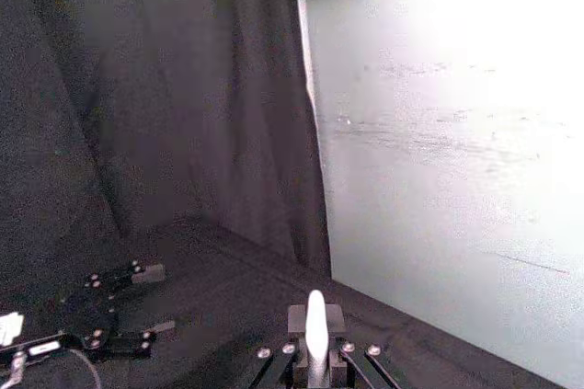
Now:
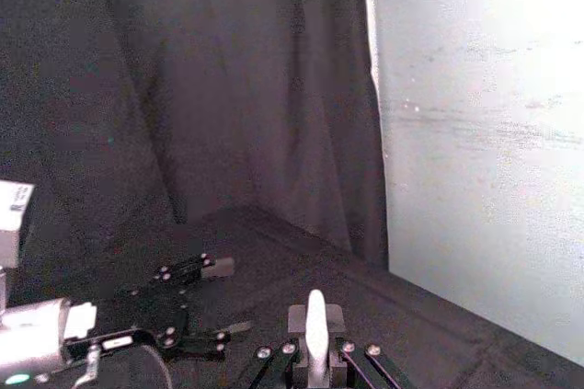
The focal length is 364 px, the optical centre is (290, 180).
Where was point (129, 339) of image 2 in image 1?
[56, 344]
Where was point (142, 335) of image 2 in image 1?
[68, 339]
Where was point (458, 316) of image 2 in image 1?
[373, 309]
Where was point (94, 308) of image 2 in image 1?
[20, 317]
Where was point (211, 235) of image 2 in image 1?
[153, 246]
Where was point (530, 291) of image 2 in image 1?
[450, 286]
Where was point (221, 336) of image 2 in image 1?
[147, 335]
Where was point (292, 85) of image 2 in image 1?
[233, 99]
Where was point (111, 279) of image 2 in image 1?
[47, 293]
